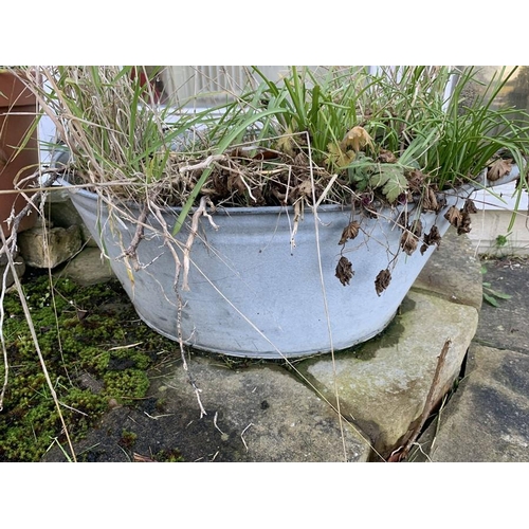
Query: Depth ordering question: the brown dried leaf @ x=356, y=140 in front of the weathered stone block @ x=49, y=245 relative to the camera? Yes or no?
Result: yes
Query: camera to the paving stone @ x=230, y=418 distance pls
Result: 1.115 metres
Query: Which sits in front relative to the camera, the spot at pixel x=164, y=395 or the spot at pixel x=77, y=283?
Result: the spot at pixel x=164, y=395
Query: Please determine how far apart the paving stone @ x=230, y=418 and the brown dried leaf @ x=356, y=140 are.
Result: 0.466 metres
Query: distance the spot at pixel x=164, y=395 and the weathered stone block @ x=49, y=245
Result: 0.528 metres
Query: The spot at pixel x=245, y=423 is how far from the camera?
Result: 1.107 metres
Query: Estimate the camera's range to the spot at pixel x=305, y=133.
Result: 1.062 metres
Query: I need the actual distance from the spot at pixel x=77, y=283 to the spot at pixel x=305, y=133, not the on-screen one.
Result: 0.671 metres
